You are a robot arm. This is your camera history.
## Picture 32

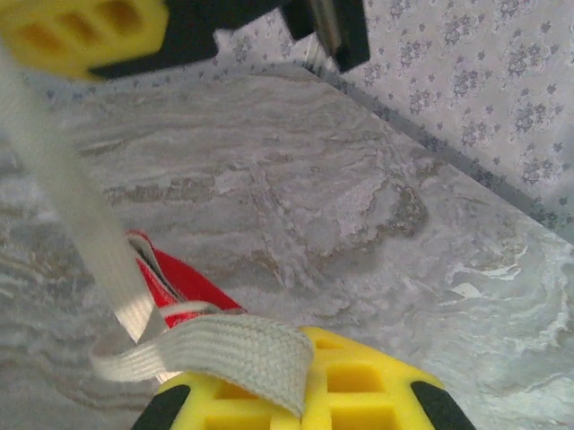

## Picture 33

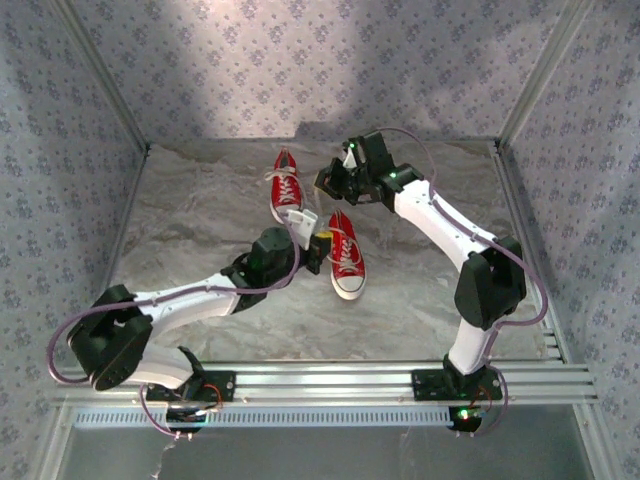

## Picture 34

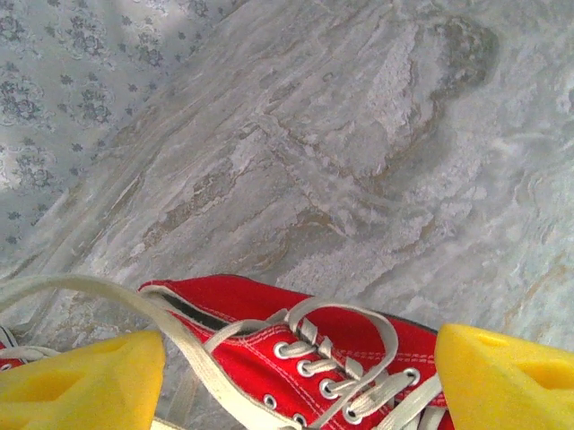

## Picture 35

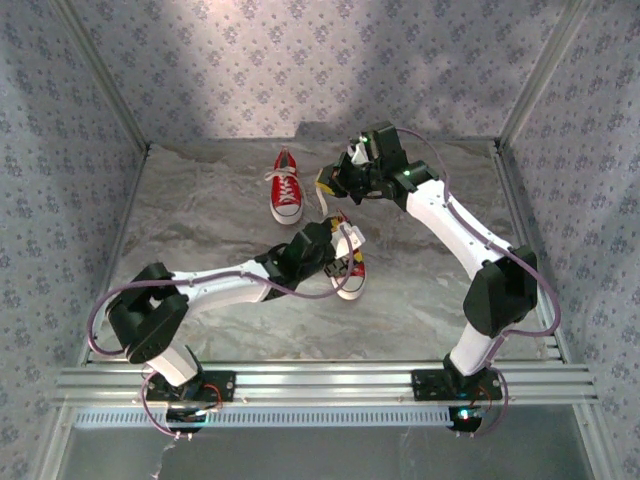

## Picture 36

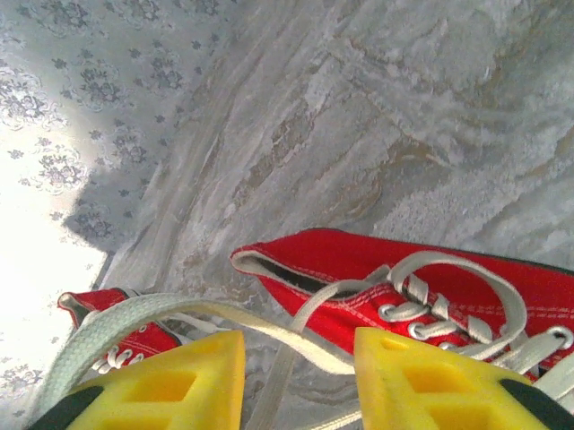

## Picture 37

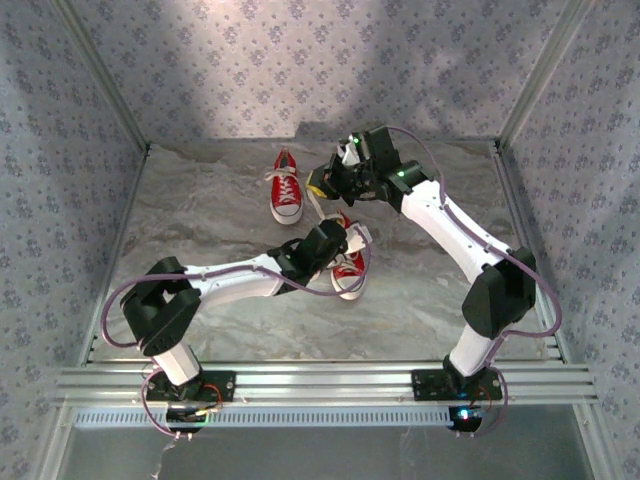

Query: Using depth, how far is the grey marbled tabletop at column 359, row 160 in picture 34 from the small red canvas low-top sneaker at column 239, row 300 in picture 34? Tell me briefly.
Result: Straight line: 6.2 inches.
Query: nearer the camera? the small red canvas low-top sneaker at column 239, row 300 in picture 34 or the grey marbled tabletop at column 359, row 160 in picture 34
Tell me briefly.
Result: the small red canvas low-top sneaker
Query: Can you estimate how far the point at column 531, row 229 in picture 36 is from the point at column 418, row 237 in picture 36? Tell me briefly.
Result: About 2.4 inches apart.
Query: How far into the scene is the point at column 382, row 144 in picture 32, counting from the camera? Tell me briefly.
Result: Close to 22.4 inches.
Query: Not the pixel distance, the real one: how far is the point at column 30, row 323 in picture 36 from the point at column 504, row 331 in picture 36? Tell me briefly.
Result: About 21.9 inches, straight-line.
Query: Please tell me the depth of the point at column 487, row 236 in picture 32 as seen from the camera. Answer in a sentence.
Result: That's 18.1 inches.
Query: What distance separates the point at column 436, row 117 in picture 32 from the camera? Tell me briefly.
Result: 25.6 inches.
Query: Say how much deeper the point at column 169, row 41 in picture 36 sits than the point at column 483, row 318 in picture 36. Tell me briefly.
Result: Roughly 12.6 inches.
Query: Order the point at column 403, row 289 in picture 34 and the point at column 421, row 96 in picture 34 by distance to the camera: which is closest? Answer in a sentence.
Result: The point at column 403, row 289 in picture 34 sits closer.
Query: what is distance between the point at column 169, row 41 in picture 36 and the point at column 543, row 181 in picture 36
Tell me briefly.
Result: Approximately 18.3 inches.
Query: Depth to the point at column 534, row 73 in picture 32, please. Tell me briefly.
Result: About 20.5 inches from the camera.
